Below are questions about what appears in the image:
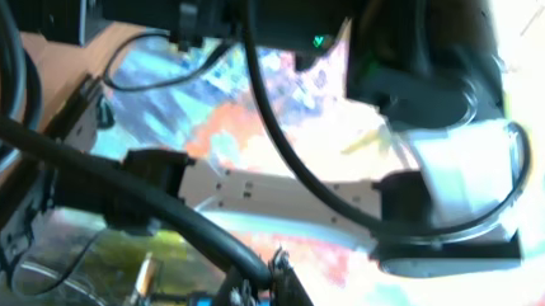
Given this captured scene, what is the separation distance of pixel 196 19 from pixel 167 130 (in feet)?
3.25

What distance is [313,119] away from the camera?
1.04 metres

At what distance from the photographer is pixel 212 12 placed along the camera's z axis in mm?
169

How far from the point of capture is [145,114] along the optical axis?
1098 millimetres

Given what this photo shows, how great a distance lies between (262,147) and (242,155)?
0.222 feet

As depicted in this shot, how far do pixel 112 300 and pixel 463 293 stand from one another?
1.29m

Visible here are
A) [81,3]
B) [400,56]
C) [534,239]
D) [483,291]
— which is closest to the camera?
[81,3]

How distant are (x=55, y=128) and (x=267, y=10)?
0.37 m

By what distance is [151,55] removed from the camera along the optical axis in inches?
38.32

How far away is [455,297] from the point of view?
1.58 metres

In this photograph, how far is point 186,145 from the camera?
45.67 inches

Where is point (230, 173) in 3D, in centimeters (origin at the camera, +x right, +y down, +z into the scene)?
(-4.2, 2.0, 41.7)

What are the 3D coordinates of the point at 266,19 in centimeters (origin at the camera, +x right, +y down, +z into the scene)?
(-0.3, -5.7, 17.4)

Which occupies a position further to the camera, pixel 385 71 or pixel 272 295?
pixel 385 71

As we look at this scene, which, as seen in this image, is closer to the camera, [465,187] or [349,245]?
[465,187]

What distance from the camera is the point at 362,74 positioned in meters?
0.18

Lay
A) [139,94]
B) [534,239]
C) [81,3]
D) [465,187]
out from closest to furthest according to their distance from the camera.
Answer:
[81,3] < [465,187] < [139,94] < [534,239]

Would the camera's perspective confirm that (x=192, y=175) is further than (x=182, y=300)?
No

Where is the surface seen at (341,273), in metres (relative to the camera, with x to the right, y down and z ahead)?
(0.246, 0.434, 1.510)

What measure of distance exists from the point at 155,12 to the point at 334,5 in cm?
7.5

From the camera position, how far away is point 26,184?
38.4cm

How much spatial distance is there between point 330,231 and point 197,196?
0.13 meters

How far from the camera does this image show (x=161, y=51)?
3.169 ft
